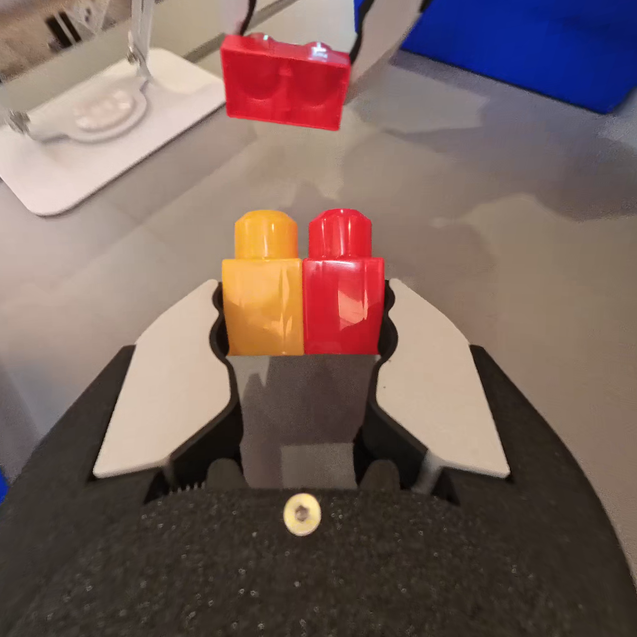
Identify whichever of the surface at x=286, y=57 and the surface at x=453, y=39 lies farther from the camera.
Answer: the surface at x=453, y=39
Identify whichever of the surface at x=472, y=225 and the surface at x=270, y=86 lies farther from the camera.
Answer: the surface at x=472, y=225
Identify whichever of the surface at x=379, y=62 and the surface at x=159, y=232 lies farther from the camera.
Answer: the surface at x=159, y=232
Compute the depth of the surface at x=633, y=519 in camera coordinates.
Answer: 15.0 cm
Could you work out the distance between the surface at x=270, y=86 and the surface at x=159, y=232?
Answer: 14.1 cm
